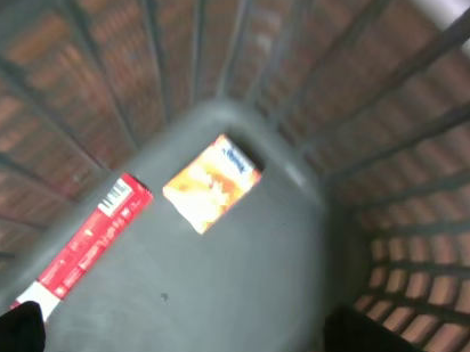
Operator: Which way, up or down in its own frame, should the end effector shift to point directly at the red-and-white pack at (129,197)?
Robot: down
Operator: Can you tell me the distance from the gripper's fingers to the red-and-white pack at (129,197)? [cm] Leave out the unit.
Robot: 25.4
